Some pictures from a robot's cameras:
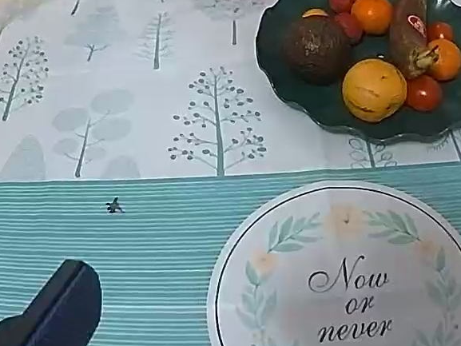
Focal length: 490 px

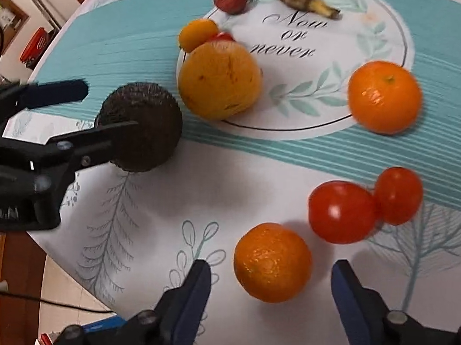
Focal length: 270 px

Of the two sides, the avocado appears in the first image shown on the right.
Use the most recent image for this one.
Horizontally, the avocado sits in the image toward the left.
